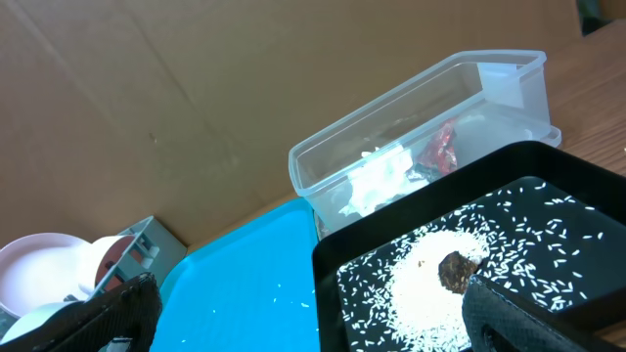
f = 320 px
For the fingertips to be even with the black tray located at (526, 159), the arm must advance 24.8 centimetres.
Relative to my fingers, the black tray is on my right.
